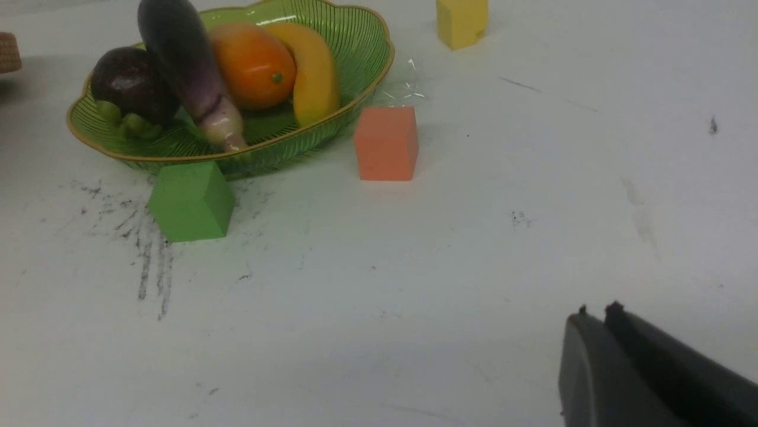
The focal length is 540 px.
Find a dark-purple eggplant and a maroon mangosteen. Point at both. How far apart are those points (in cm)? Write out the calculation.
Dark-purple eggplant: at (183, 65), depth ≈ 36.2 cm
Maroon mangosteen: at (131, 83), depth ≈ 39.1 cm
Offset across the image ≈ 4.9 cm
Depth offset = 39.1 - 36.2 = 2.9 cm
Total distance = sqrt(offset across the image^2 + depth offset^2) = sqrt(4.9^2 + 2.9^2) = 5.7 cm
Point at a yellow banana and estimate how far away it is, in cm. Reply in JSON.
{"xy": [314, 74], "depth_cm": 40.2}
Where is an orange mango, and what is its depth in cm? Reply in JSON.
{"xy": [254, 63], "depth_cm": 39.4}
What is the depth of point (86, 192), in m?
0.396
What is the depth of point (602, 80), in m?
0.421
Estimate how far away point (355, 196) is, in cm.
35.5
